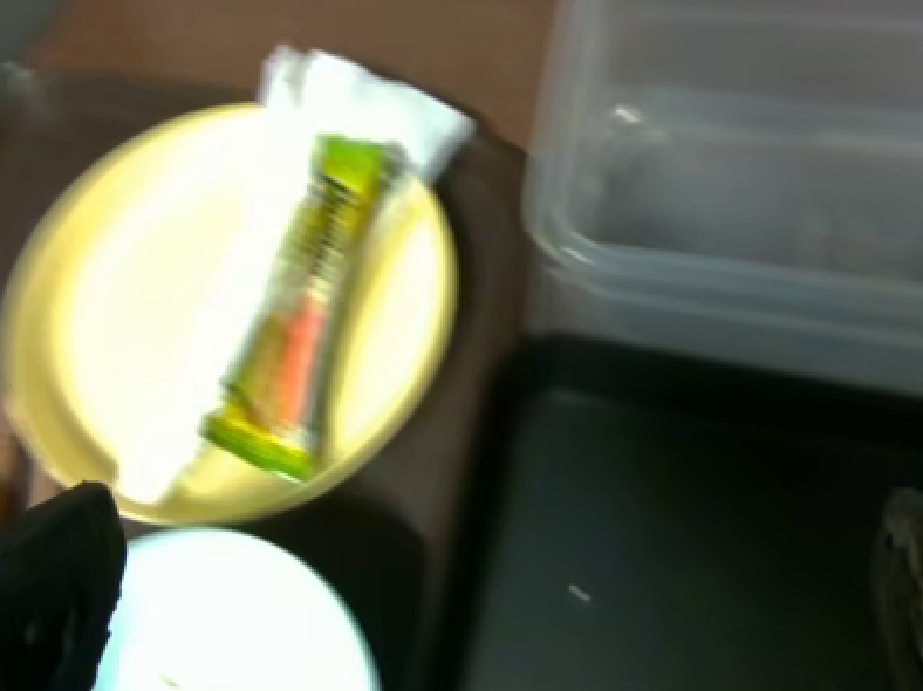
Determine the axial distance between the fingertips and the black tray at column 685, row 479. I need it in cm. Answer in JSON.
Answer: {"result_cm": 15.3}
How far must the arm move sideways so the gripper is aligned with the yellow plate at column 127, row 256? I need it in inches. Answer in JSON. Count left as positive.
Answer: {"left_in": 6.5}
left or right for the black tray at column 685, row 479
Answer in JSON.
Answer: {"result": "right"}
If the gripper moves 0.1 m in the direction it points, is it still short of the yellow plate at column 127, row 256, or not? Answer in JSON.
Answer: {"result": true}
